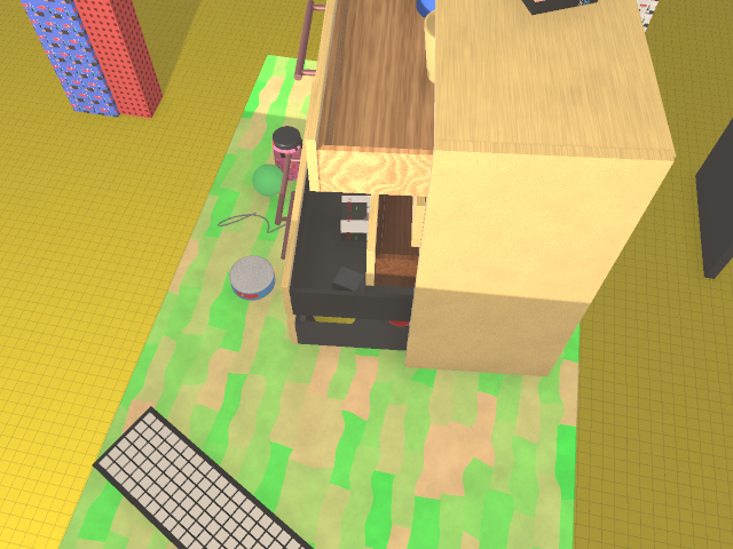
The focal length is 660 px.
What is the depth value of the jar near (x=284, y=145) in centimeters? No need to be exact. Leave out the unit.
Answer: 131
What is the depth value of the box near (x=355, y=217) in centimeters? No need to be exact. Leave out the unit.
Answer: 116
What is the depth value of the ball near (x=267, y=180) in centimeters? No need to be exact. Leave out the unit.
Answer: 133
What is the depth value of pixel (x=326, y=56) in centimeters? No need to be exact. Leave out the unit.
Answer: 82
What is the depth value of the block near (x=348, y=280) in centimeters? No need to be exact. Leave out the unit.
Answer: 107
